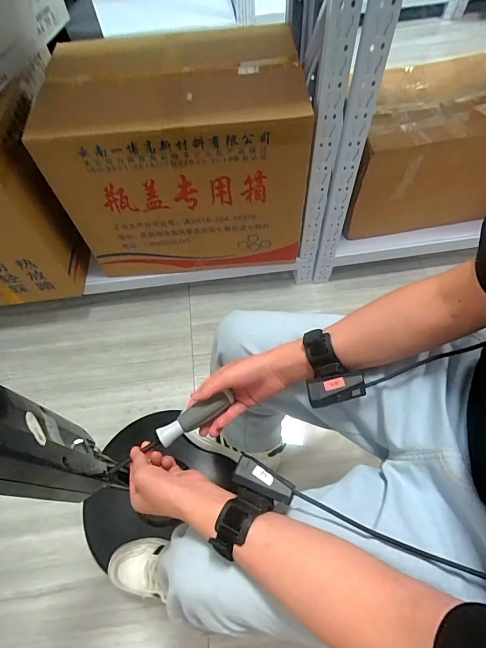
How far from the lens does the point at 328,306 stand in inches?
47.99

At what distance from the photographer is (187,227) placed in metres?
0.966

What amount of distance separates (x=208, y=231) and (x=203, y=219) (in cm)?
4.0

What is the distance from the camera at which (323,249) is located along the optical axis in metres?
1.077

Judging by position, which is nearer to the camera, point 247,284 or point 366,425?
point 366,425

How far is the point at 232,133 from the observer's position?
0.718 meters

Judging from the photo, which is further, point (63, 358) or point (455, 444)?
point (63, 358)

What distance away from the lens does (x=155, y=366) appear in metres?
1.126

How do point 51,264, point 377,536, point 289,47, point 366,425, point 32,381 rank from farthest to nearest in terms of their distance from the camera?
point 32,381 > point 51,264 > point 289,47 > point 366,425 > point 377,536

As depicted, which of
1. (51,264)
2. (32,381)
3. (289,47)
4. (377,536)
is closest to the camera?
(377,536)

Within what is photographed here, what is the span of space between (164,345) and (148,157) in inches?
22.73

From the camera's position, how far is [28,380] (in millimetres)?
1123

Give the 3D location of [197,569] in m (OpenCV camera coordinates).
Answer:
(-0.049, 0.262, 0.384)

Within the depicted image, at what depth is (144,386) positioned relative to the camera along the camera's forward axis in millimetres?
1093

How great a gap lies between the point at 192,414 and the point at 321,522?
207mm

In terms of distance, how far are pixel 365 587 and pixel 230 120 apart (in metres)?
0.749

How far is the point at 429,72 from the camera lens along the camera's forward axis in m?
1.001

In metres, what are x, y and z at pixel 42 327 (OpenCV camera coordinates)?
(-0.698, 0.012, 1.256)

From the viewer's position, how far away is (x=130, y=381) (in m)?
1.106

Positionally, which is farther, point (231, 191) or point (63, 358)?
point (63, 358)

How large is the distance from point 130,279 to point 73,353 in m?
0.315

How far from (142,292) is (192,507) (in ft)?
3.151

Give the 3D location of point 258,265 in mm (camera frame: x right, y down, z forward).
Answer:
(47, -182, 1122)
